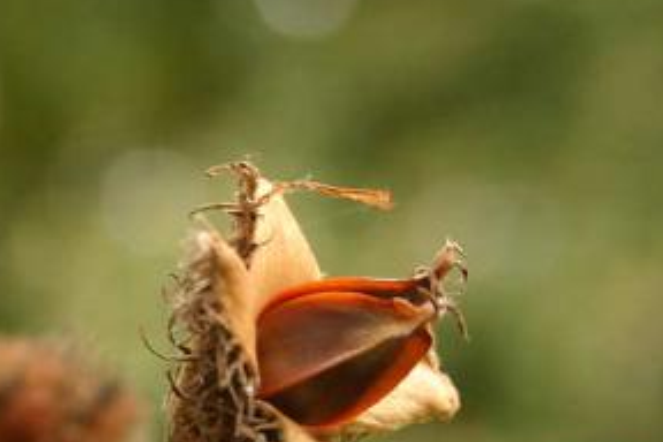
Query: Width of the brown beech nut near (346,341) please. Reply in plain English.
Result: The physical width of the brown beech nut near (346,341) comes out to 1 centimetre.
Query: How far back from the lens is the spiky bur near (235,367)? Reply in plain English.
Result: The camera sees the spiky bur near (235,367) at a depth of 18 centimetres.
